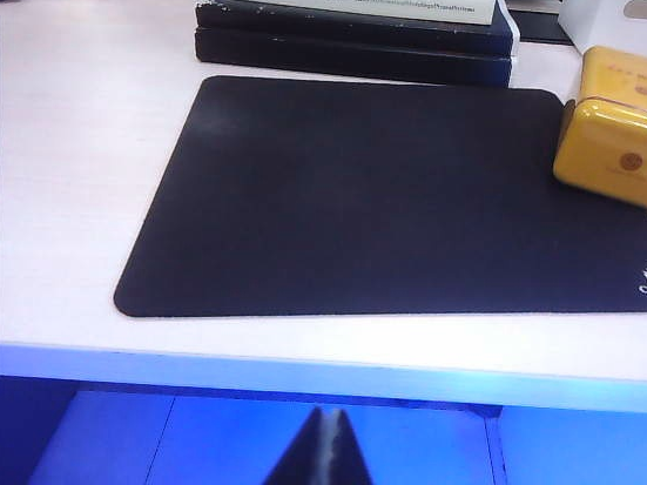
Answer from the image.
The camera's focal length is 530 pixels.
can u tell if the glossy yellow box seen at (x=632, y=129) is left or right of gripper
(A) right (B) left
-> A
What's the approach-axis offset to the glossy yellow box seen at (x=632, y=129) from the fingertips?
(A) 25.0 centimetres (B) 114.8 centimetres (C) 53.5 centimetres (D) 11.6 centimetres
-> A
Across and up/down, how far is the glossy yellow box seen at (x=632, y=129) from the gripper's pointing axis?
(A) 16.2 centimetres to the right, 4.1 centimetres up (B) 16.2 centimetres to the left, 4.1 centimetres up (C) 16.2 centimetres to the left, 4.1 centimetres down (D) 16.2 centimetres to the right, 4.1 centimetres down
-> D
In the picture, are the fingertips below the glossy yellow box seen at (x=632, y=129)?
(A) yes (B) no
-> A
